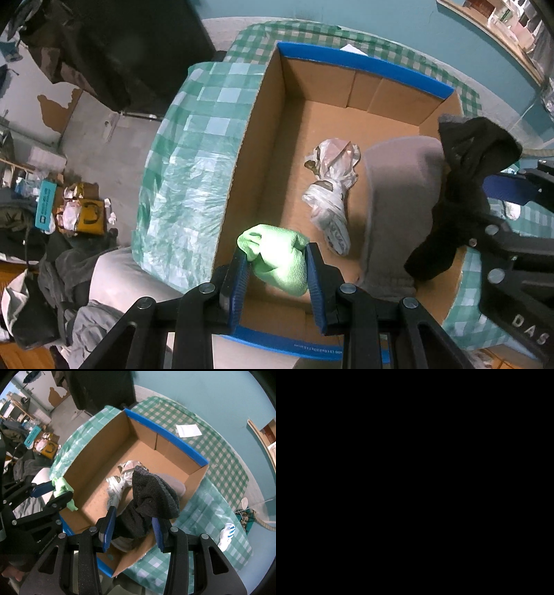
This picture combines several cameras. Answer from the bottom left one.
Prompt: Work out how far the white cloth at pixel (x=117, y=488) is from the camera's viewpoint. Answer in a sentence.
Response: That's 25.5 cm.

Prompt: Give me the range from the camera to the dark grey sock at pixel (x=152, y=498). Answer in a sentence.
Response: The depth is 8.5 cm.

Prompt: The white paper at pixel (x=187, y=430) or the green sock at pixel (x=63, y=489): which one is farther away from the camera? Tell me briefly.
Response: Looks like the white paper.

